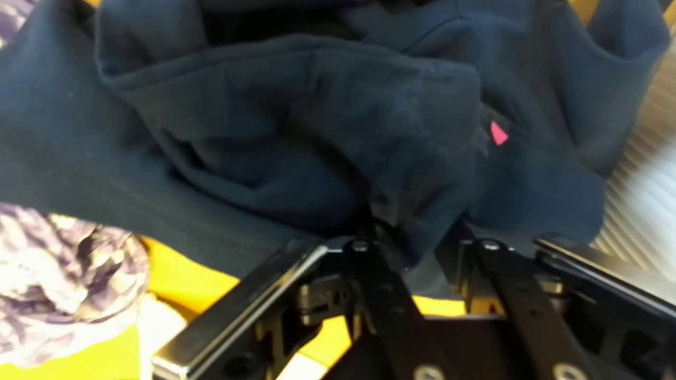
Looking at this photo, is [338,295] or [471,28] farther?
[471,28]

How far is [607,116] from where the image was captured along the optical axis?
6.25 inches

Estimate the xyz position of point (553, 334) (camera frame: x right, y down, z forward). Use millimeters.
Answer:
(44, 29, 79)

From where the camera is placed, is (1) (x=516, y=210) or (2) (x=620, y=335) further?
(1) (x=516, y=210)

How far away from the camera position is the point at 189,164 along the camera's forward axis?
0.14 meters

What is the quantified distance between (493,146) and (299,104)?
0.250ft

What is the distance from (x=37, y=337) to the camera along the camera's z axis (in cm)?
23.1

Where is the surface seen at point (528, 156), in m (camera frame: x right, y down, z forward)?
(0.075, -0.013, 0.152)

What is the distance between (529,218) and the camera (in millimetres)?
153

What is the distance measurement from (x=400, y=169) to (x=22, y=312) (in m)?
0.23

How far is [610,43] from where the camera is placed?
0.537 feet

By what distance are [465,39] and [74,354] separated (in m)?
0.38

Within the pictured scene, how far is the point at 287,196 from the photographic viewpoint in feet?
0.45

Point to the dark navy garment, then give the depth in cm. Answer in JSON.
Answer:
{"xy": [296, 158], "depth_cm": 13.8}

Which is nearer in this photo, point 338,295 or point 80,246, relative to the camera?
point 338,295

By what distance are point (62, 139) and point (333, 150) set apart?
9.7 cm

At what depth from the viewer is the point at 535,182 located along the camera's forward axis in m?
0.15

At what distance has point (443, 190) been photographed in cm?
13.9
